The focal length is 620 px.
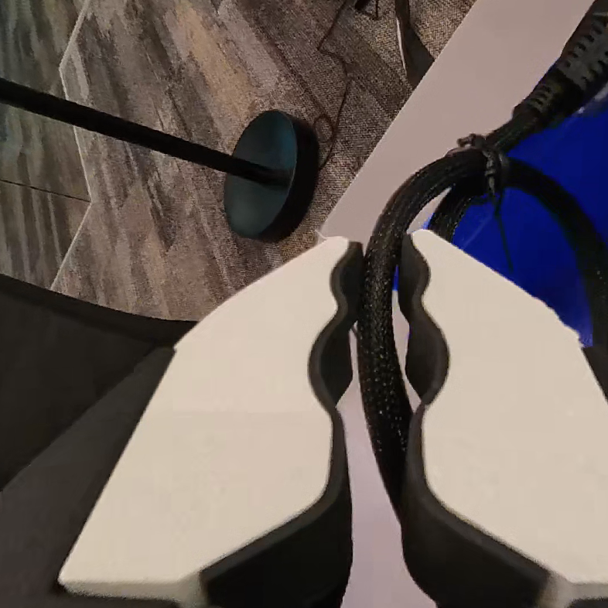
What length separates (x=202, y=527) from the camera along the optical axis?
0.071 meters

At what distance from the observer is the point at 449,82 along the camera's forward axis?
41.7cm

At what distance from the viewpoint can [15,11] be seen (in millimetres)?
5181

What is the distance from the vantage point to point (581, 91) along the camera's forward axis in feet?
0.506

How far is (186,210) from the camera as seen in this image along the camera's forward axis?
7.613 feet

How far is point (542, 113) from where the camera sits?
15.5 cm

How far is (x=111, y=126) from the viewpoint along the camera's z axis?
5.082ft
